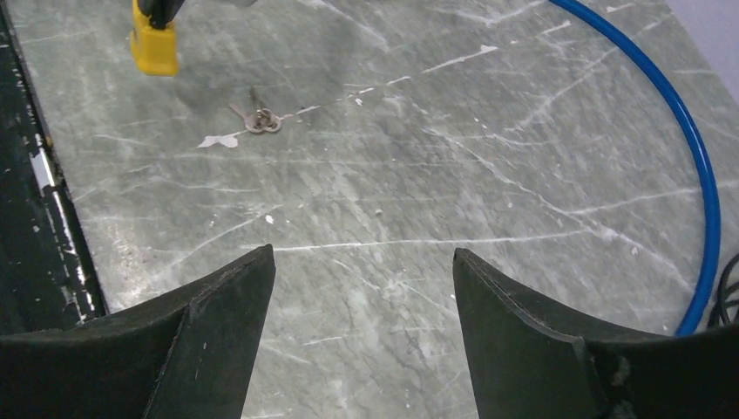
Prompt: Would you need to slide right to line up with the yellow lock seen at [152, 41]?
Response: No

Prompt: what is distance of the yellow lock seen at [152, 41] to the camera
I need it in mm. Leave out the unit.
Response: 266

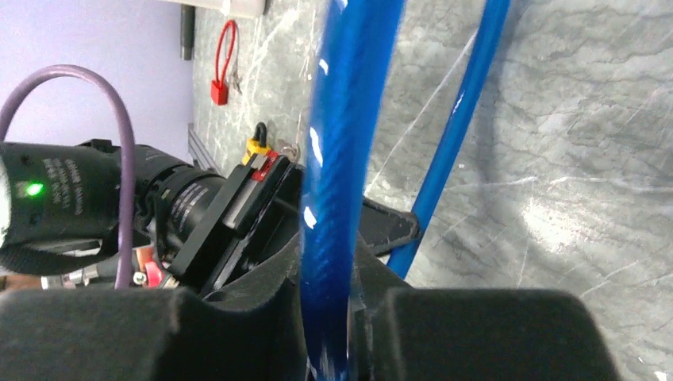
Prompt: Would you need to slide right to line up with the yellow lock seen at [260, 143]?
Response: No

Prompt: what is distance of the yellow lock seen at [260, 143] to the camera
I need it in mm. Leave out the unit.
Response: 446

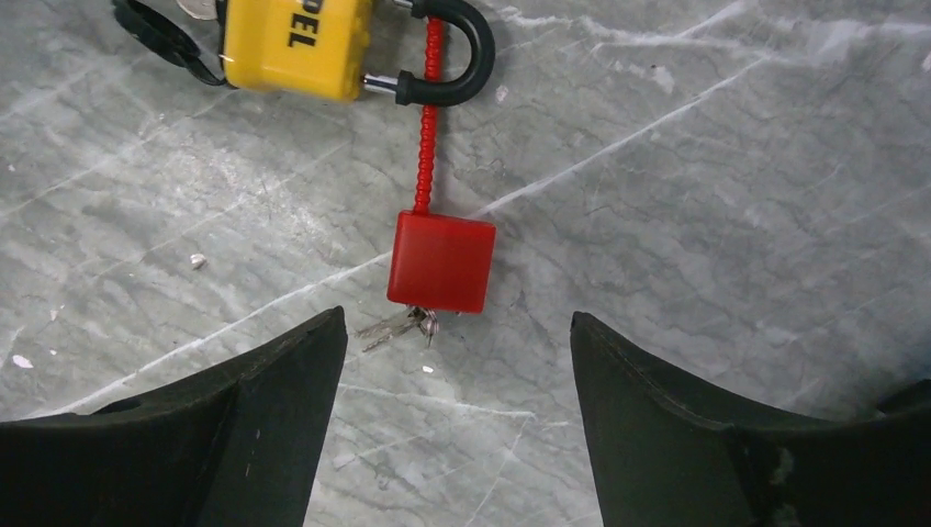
Prompt: Would you need to slide right to line up with the yellow padlock seen at [292, 41]?
Response: No

Prompt: what is distance of the yellow padlock seen at [292, 41] to the camera
I need it in mm. Leave out the unit.
Response: 136

